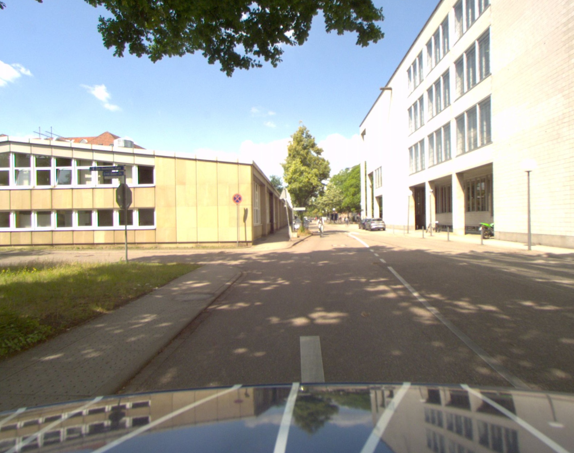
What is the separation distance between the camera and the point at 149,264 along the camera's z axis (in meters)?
13.4

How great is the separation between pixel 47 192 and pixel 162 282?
1567 centimetres

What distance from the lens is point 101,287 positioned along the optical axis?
7.86 meters

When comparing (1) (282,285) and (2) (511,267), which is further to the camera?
(2) (511,267)

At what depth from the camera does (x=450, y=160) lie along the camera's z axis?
25.0 metres

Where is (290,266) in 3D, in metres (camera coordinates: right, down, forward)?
(0.17, 1.41, 11.71)

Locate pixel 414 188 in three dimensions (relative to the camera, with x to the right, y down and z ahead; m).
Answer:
(13.87, -4.08, 34.91)

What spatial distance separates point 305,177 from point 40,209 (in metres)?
19.3

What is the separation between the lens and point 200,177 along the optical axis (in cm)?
1920

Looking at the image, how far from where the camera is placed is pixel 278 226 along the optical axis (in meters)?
42.2

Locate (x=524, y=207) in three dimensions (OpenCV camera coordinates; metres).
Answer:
(12.57, -1.01, 16.90)

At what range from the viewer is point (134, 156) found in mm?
19385

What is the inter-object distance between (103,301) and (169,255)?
9.91 m

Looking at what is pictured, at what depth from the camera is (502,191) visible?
18.6 m

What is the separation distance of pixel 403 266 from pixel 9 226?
2364 cm

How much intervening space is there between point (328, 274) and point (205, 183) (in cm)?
1187

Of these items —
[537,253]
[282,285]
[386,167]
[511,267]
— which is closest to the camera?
[282,285]

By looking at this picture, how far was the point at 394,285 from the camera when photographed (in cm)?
794

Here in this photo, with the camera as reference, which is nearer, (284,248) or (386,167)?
(284,248)

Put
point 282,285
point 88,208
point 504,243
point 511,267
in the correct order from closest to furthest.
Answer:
point 282,285 → point 511,267 → point 504,243 → point 88,208

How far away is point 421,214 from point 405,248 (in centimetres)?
2436

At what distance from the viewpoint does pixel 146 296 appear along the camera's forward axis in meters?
7.27

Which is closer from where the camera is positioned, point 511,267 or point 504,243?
point 511,267
